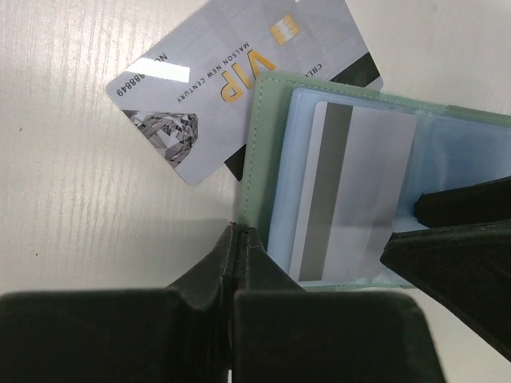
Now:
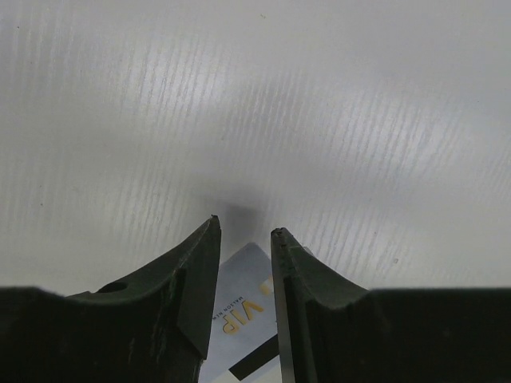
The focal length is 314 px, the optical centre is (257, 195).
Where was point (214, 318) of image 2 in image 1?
[209, 77]
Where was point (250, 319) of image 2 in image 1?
[257, 81]
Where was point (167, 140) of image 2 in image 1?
out of view
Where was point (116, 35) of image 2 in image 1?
out of view
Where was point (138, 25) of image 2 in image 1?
out of view
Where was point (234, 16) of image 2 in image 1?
out of view
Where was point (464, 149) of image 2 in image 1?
out of view
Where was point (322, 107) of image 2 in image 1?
out of view
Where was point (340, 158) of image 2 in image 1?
out of view
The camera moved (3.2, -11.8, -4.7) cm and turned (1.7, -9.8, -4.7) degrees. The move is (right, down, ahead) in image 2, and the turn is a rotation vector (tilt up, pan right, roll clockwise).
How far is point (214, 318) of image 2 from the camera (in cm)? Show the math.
Same point in image 1: (209, 77)
Lens distortion: small
Corrected for the turn = (209, 77) rotated by (-1.7, 9.8, 4.7) degrees = (272, 87)
Disparity in y = 87 − 318 = -231 px
Pixels from centre = 87 − 195 = -108 px
Depth = (focal length × move down − pixels from centre × move ahead) ÷ disparity = (314 × (-11.8) − (-108) × (-4.7)) ÷ (-231) = (-3705.2 − 507.6) ÷ (-231) = -4212.8 ÷ (-231) = 18.2 cm
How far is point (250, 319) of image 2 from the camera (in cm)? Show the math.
Same point in image 1: (257, 81)
Lens distortion: small
Corrected for the turn = (257, 81) rotated by (-1.7, 9.8, 4.7) degrees = (320, 92)
Disparity in y = 92 − 319 = -227 px
Pixels from centre = 92 − 195 = -103 px
Depth = (focal length × move down − pixels from centre × move ahead) ÷ disparity = (314 × (-11.8) − (-103) × (-4.7)) ÷ (-227) = (-3705.2 − 484.1) ÷ (-227) = -4189.3 ÷ (-227) = 18.5 cm
